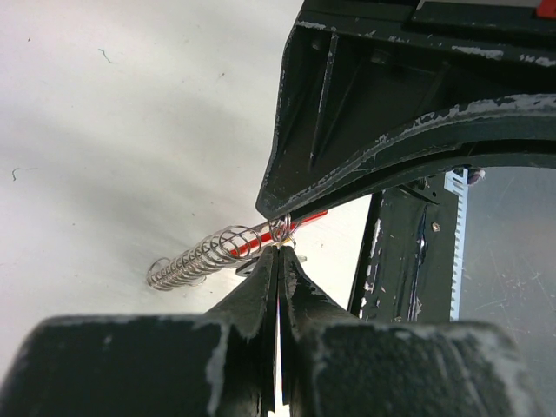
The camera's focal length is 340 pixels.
From the camera's point of view, which is nearer: point <427, 19> or point <327, 184>? Reply in plain English. Point <427, 19> sits closer.
Figure out the depth difference between point <241, 65> and the closer point <536, 151>
Reply in plain English. It's 27.5 centimeters farther away.
i need the depth for point <193, 208>
Reply in plain English. 30.1 centimeters, roughly.
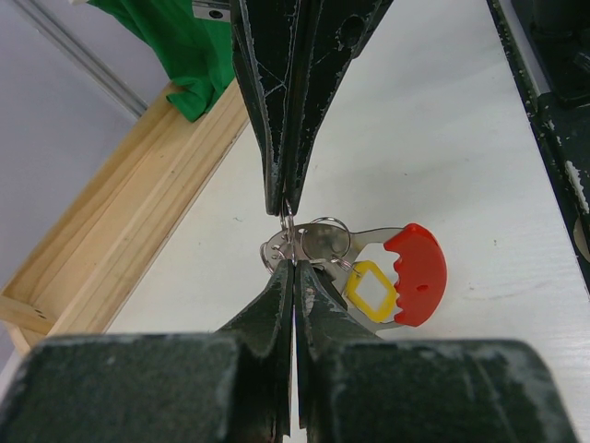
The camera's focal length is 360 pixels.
From the camera's point of view, which is nearer: point <40, 305> or point <241, 221>? Reply in plain English. Point <241, 221> sits closer.
Figure out the depth difference between point <185, 83> and the closer point <494, 148>
Reply in plain English. It's 33.2 centimeters farther away.
i need the depth for point <563, 258>
Reply in plain English. 23.2 centimeters, roughly.
